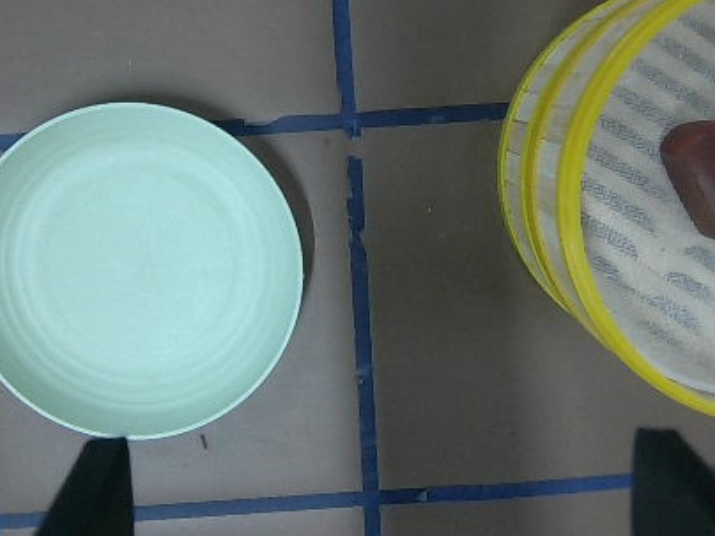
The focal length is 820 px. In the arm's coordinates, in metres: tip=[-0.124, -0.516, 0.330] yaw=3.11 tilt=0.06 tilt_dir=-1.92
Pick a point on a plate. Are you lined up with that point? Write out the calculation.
Plate: at (133, 260)
Where the gripper would land: (327, 225)
Gap right in the image ≈ -0.118 m
Gap up in the image ≈ -0.019 m
Image right, in the arm's axes = (cos(yaw), sin(yaw)) = (cos(3.11), sin(3.11)) = (-1.000, 0.032)
Image up, in the arm's axes = (-sin(yaw), cos(yaw)) = (-0.032, -1.000)
Move = gap right × image right + gap up × image up = -0.118 × (-1.000, 0.032) + (-0.019) × (-0.032, -1.000) = (0.119, 0.015) m
Goal = tip + move = (-0.124, -0.516) + (0.119, 0.015) = (-0.005, -0.501) m
Length of the move = √(0.119² + 0.015²) = 0.120 m
Lined up (within 0.02 m)? 0.120 ≥ 0.02, so no
